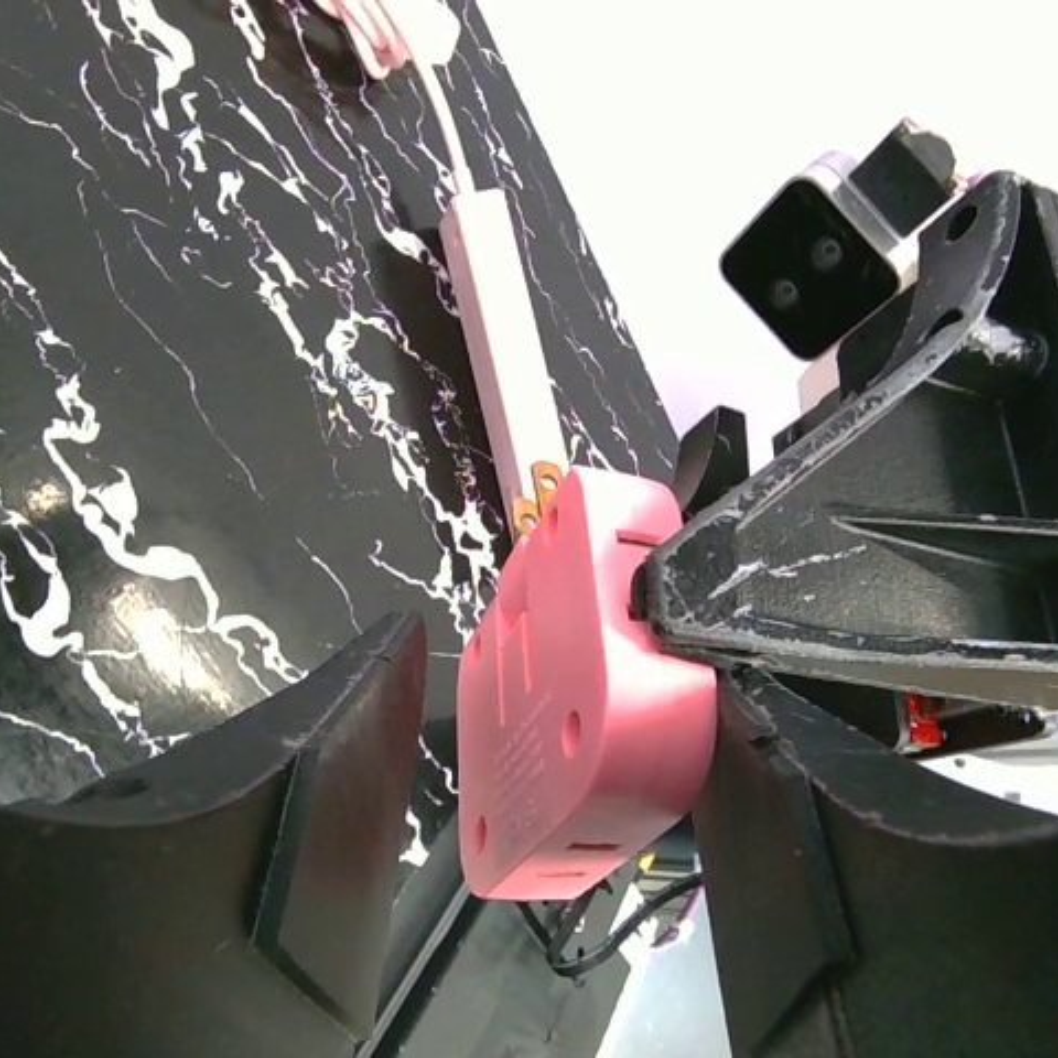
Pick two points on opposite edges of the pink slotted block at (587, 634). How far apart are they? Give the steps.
True size ≈ 6.6 cm
Endpoints: (587, 468), (587, 889)
Size in pixels = 889 - 468 = 421 px
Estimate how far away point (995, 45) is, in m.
0.486
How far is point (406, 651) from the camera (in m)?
0.132
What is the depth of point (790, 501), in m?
0.126
